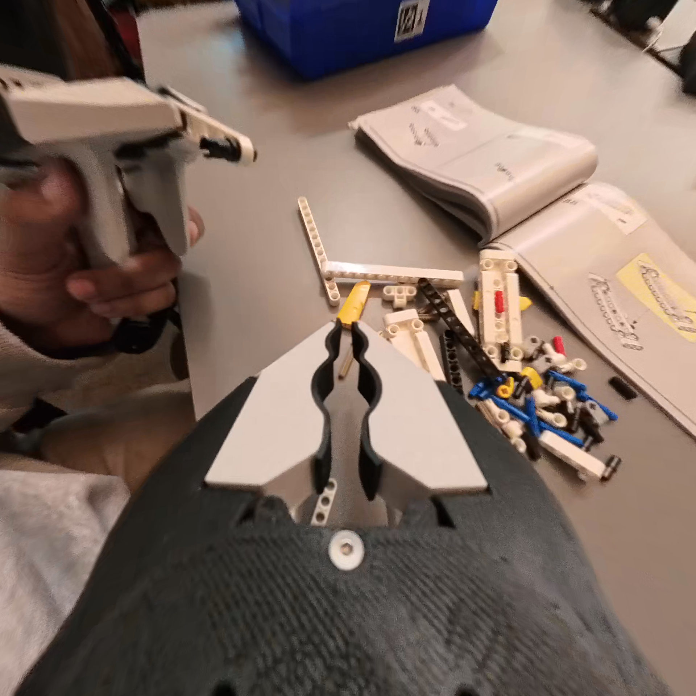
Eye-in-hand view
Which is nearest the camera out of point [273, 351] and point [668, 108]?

Point [273, 351].

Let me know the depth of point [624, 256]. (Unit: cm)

22.1 cm.

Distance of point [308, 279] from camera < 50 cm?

Yes.

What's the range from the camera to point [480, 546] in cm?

5.1 cm.

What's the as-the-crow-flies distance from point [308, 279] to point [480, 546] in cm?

19.7 cm.

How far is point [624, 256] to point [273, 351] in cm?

27.1 cm.

